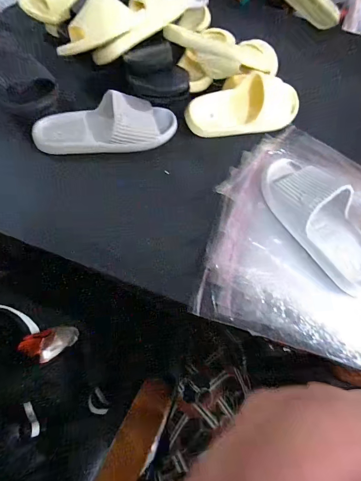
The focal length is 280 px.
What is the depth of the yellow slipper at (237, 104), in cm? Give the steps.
Edge pixels: (185, 110), (299, 100)
Physical span parallel to the image plane ≈ 23.2 cm
Span in the image = √((299 - 185)² + (110 - 100)²) = 114 px
Distance from the camera = focal length × physical span / span in the image = 280 × 23.2 / 114 = 57.0 cm
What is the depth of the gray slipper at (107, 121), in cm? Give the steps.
Edge pixels: (31, 128), (177, 122)
Physical span parallel to the image plane ≈ 27.3 cm
Span in the image = √((177 - 31)² + (128 - 122)²) = 146 px
Distance from the camera = focal length × physical span / span in the image = 280 × 27.3 / 146 = 52.4 cm
